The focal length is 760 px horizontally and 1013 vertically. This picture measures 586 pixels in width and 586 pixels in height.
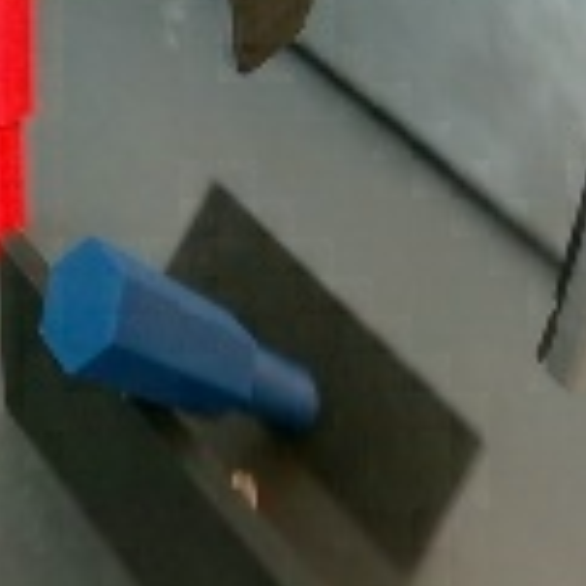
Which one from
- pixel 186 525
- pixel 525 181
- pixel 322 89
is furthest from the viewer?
pixel 322 89

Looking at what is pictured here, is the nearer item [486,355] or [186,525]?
[186,525]

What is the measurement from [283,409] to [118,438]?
0.055 metres

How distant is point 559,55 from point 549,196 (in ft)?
0.188

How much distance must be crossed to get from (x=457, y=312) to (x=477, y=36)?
134 mm

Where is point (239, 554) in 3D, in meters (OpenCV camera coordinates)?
(-0.012, 0.045, 0.173)

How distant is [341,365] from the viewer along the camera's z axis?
244 millimetres

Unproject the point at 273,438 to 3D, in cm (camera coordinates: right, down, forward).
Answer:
(-0.6, 3.6, 24.9)

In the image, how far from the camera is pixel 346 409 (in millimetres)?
241

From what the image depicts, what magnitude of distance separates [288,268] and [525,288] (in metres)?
0.140

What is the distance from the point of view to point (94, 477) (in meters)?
0.214

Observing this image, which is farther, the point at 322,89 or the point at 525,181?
the point at 322,89

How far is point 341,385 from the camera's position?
0.796ft

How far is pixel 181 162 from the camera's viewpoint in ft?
1.145

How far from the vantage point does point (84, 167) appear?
332mm

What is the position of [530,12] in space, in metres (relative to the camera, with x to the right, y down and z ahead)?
(0.124, -0.110, 0.389)

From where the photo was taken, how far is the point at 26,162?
1.069 feet

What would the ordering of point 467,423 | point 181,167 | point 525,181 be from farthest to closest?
point 525,181
point 181,167
point 467,423

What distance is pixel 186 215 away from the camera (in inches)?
12.82

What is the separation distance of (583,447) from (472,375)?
4.8cm

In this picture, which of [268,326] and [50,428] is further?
[268,326]

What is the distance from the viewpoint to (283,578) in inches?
6.54

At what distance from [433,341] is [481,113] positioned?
0.403 feet
